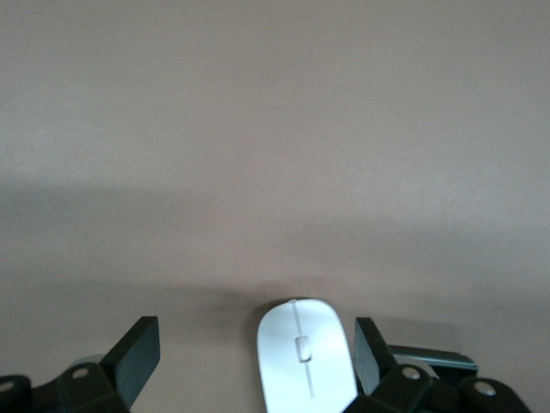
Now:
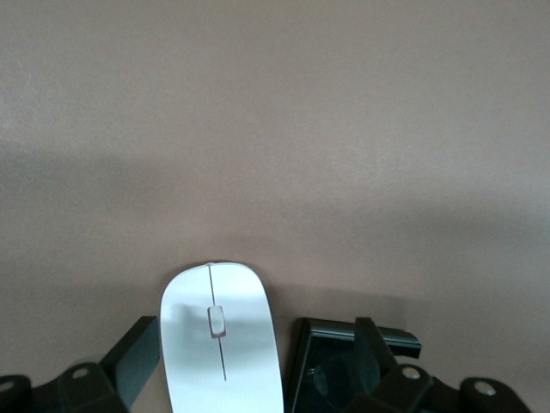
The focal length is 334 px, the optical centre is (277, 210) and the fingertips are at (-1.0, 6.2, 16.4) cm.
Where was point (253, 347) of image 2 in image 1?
[333, 370]
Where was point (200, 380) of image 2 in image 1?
[292, 398]
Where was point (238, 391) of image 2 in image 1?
[322, 407]
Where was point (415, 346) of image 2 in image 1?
[471, 367]
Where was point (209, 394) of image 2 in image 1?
[299, 408]
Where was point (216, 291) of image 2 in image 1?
[302, 323]
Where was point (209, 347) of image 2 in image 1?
[298, 370]
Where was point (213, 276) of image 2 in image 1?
[298, 311]
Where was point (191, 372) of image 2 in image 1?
[285, 392]
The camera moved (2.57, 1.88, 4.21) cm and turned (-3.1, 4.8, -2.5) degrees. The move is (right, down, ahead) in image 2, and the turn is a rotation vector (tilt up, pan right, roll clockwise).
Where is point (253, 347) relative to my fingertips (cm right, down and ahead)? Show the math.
In image 1: (333, 370)
Lens distortion: small
With the camera's turn undone = (333, 370) rotated by (3.1, -4.8, 2.5) degrees = (297, 349)
Shift in x = 297 − 253 = 44 px
Pixels from centre = 297 − 277 = 20 px
Depth = (focal length × move right − pixels from centre × move ahead) ÷ shift = (334 × 2.57 − 20 × 4.21) ÷ 44 = (858.38 − 84.2) ÷ 44 = 774.18 ÷ 44 = 17.6 cm
Right of the camera = (x − centre x) × depth ÷ focal length = (253 − 277) × 17.6 ÷ 334 = -1.3 cm
Down from the camera = (y − centre y) × depth ÷ focal length = (347 − 210) × 17.6 ÷ 334 = 7.2 cm
From the fingertips = (right, down, depth) − fingertips = (-1.3, 7.2, 17.6) − (-1.0, 6.2, 16.4) = (-0.3, 1.0, 1.2) cm
Would the fingertips close on that exact spot? maybe
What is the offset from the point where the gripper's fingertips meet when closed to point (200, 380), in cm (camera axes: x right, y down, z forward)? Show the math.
In image 1: (292, 398)
Lens distortion: small
With the camera's turn undone = (292, 398) rotated by (3.1, -4.8, 2.5) degrees = (256, 375)
Shift in x = 256 − 200 = 56 px
Pixels from centre = 256 − 277 = -21 px
Depth = (focal length × move right − pixels from centre × move ahead) ÷ shift = (334 × 2.57 − (-21) × 4.21) ÷ 56 = (858.38 − (-88.41)) ÷ 56 = 946.79 ÷ 56 = 16.9 cm
Right of the camera = (x − centre x) × depth ÷ focal length = (200 − 277) × 16.9 ÷ 334 = -3.9 cm
Down from the camera = (y − centre y) × depth ÷ focal length = (380 − 210) × 16.9 ÷ 334 = 8.6 cm
From the fingertips = (right, down, depth) − fingertips = (-3.9, 8.6, 16.9) − (-1.0, 6.2, 16.4) = (-2.9, 2.4, 0.5) cm
Would the fingertips close on that exact spot? no
